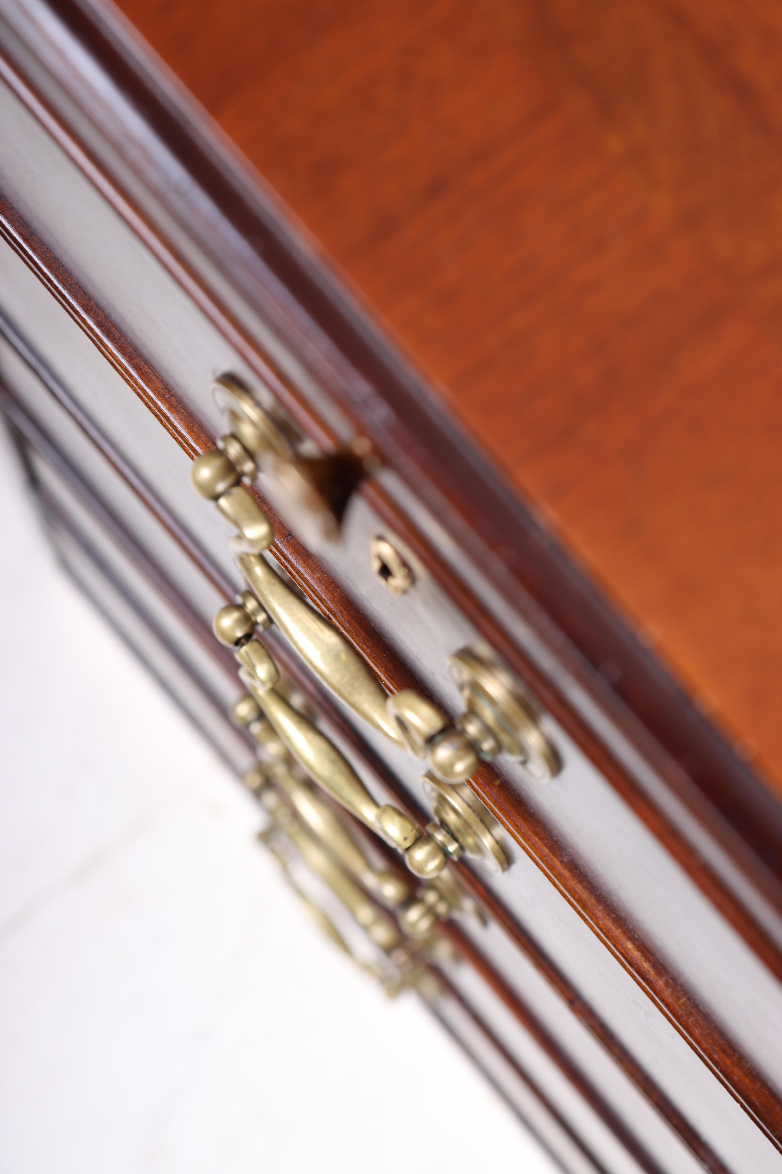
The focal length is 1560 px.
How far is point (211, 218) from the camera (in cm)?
29.8
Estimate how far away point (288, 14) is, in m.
0.300
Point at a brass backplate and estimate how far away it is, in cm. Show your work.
Pixel: (504, 712)
Opposite edges: (459, 652), (552, 777)
Size in pixels = √((552 - 459)² + (777 - 652)²) = 156 px
Physical size ≈ 3.3 cm
Distance = focal length × physical size / size in pixels = 1560 × 3.3 / 156 = 33.0 cm
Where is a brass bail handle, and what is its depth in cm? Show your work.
Pixel: (335, 655)
Opposite edges: (198, 458), (536, 778)
Size in pixels = √((536 - 198)² + (778 - 458)²) = 465 px
Physical size ≈ 10.4 cm
Distance = focal length × physical size / size in pixels = 1560 × 10.4 / 465 = 34.9 cm
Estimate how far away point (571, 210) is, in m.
0.291
